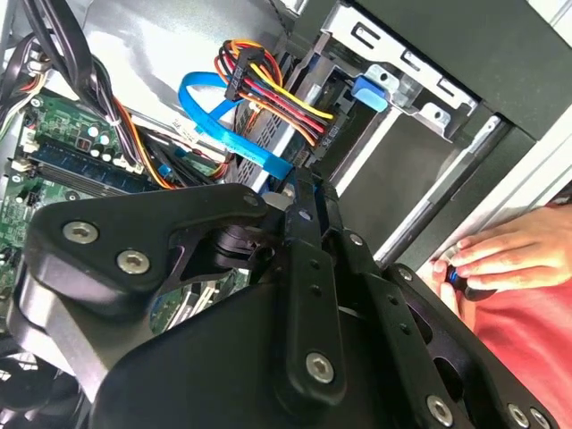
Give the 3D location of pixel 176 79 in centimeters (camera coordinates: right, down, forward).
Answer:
(-9.1, -11.1, 29.5)

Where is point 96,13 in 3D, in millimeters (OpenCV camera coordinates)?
(-140, -148, 261)

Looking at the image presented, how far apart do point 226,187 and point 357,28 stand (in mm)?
82

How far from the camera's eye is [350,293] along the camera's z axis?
10.6 centimetres

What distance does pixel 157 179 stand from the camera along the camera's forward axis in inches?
10.80

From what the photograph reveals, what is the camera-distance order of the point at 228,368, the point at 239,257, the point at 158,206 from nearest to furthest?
the point at 228,368
the point at 158,206
the point at 239,257

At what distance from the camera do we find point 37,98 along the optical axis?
0.27 metres

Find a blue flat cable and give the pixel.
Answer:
[223,125]

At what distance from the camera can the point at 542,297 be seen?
44.5 centimetres

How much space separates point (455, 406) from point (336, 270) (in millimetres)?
56

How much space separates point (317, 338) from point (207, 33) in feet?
0.91

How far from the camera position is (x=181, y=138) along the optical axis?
0.858 feet

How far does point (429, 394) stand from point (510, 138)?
14.7cm

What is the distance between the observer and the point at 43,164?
0.933 feet

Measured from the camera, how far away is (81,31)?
0.16 meters

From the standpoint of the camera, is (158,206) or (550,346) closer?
(158,206)

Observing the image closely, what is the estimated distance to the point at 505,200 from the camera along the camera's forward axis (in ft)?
1.41

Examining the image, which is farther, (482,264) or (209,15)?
(482,264)
